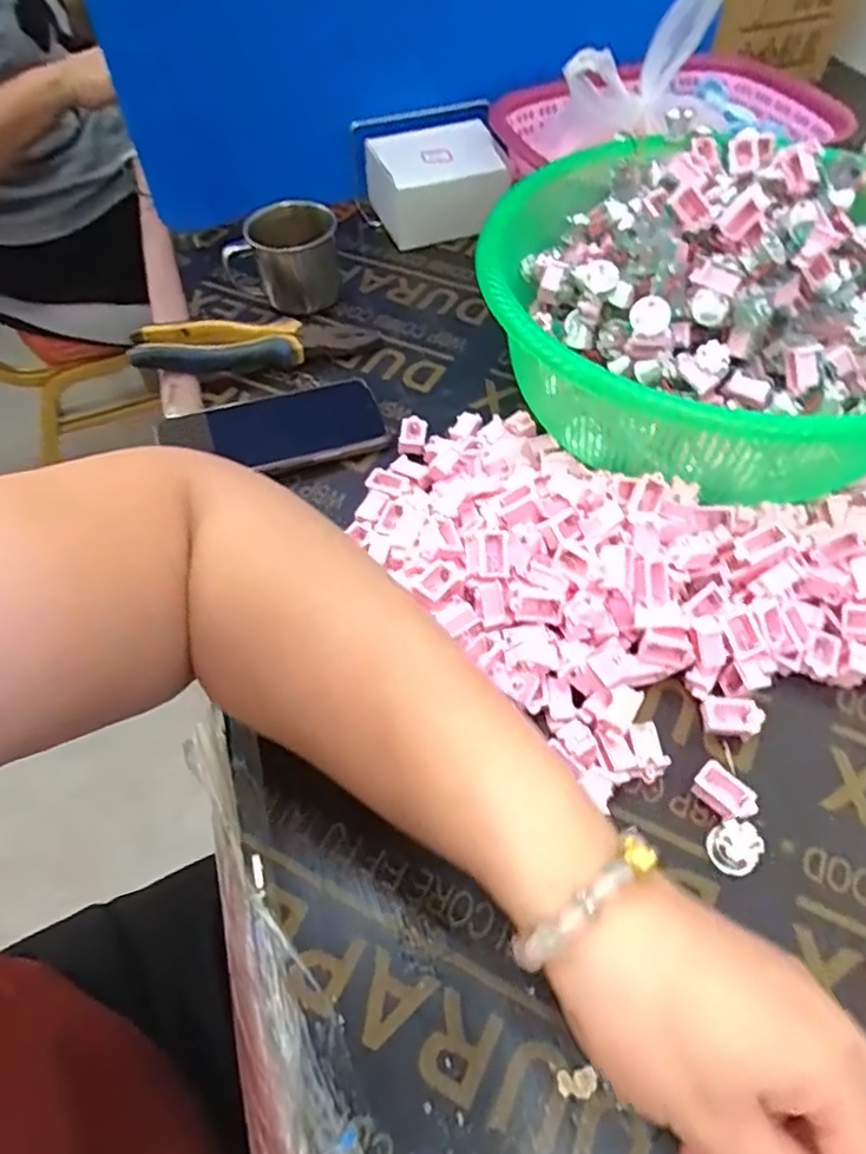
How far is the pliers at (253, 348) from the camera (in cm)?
56.3
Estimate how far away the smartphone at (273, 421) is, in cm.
50.4
